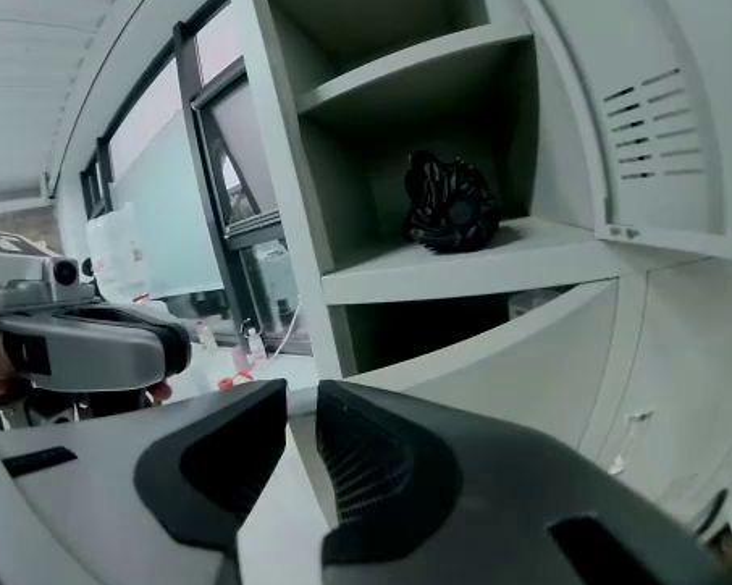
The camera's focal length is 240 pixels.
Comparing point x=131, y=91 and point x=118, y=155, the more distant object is point x=118, y=155.
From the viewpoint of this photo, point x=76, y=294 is 9.6 cm away.
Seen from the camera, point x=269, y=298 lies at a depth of 127.7 cm.
